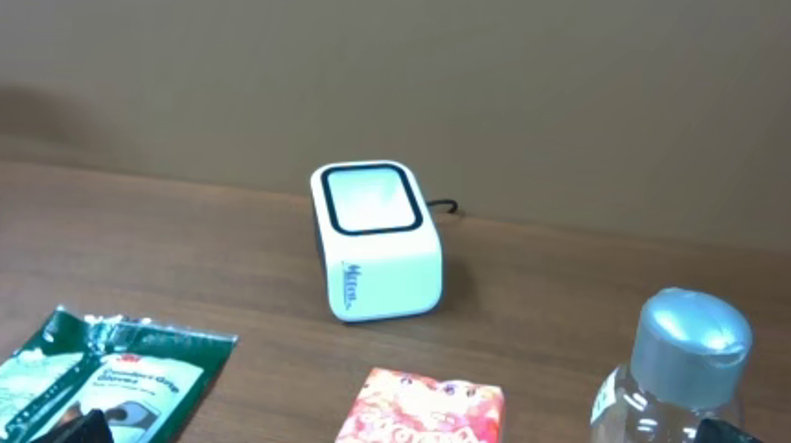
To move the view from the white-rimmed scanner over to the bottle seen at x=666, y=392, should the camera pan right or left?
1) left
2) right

2) right

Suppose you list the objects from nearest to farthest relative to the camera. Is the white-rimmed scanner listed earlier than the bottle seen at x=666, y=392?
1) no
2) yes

1) no

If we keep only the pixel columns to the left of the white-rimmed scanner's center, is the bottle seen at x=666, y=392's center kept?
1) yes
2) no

2) no

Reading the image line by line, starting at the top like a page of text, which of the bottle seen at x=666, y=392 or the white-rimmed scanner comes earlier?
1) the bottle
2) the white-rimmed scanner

2) the white-rimmed scanner

